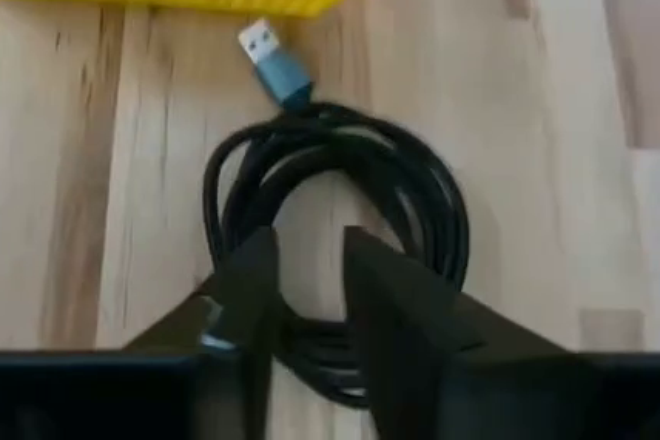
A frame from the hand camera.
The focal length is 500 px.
Q1. Would 4 cm of travel straight ahead put the fingertips further forward than the blue-and-silver USB plug at (281, 73)?
1. Yes 2. No
A1. 2.

Q2. Does the blue-and-silver USB plug at (281, 73) lie within 1.1 cm of the gripper's aim line?
1. Yes 2. No
A2. 2.

